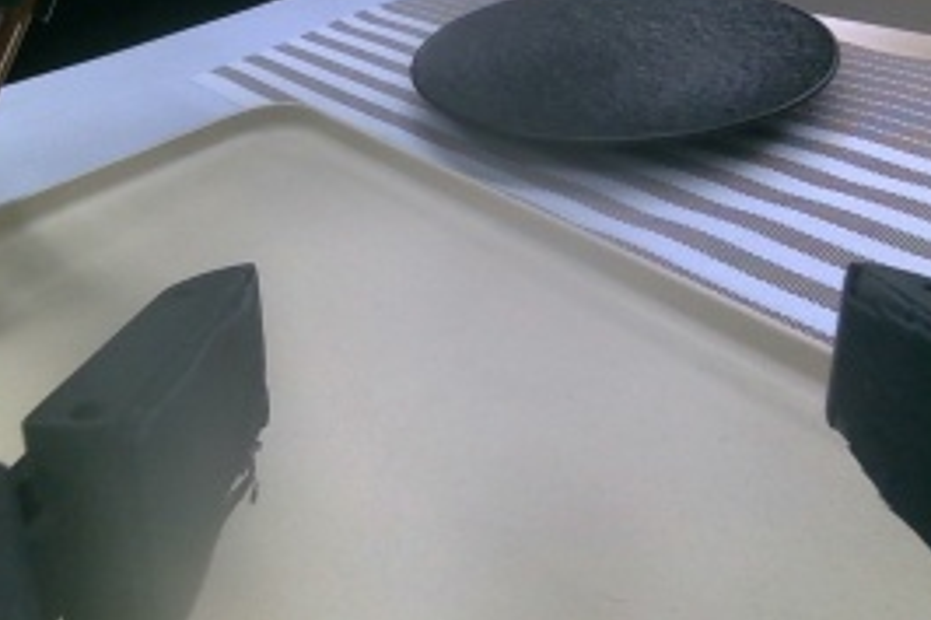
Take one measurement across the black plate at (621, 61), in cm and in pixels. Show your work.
Physical span ≈ 20.1 cm
Opposite edges: (414, 63), (834, 63)
Span in pixels = 834 − 414 = 420 px
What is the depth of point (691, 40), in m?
0.41
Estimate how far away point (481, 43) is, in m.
0.42
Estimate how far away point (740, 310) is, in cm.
22.7
